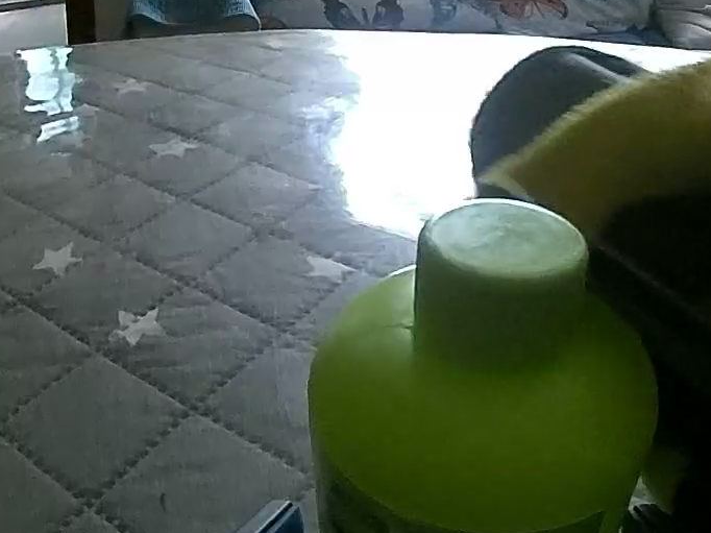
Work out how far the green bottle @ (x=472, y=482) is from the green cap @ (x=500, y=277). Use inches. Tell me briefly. From the green bottle @ (x=472, y=482) to the green cap @ (x=500, y=277) it is 1.2 inches.
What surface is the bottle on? A table with a grey star-patterned cover.
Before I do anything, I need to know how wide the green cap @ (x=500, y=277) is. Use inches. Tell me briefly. The physical width of the green cap @ (x=500, y=277) comes out to 1.0 inches.
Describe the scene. A green bottle with a pale green cap stands in the foreground on a shiny grey surface patterned with diamonds and stars. To its right is a dark object with something yellowish over it. Bright light reflects off the surface, and fabric with a butterfly print is visible at the back.
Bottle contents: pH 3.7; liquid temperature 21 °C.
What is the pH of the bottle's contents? The pH of the bottle's contents is 3.7.
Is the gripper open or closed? Can't tell from this view.
